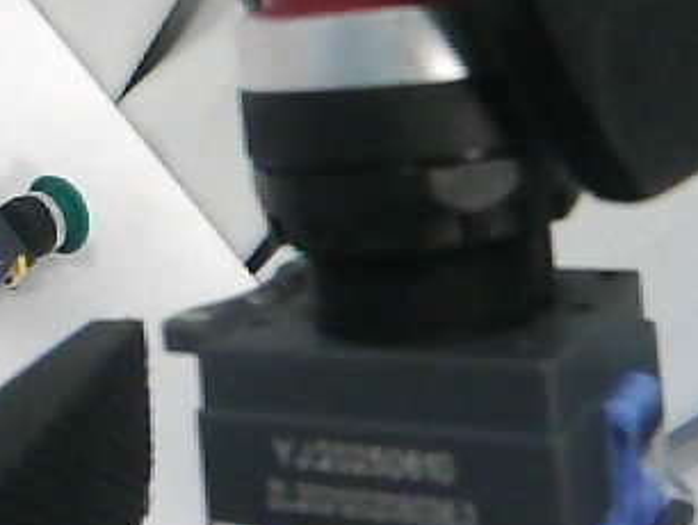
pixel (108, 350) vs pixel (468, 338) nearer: Pixel (468, 338)
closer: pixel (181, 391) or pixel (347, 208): Pixel (347, 208)
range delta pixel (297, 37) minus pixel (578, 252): -41.1 cm
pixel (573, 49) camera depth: 7.2 cm
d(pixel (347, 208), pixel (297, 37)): 1.4 cm
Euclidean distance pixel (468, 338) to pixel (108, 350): 3.8 cm
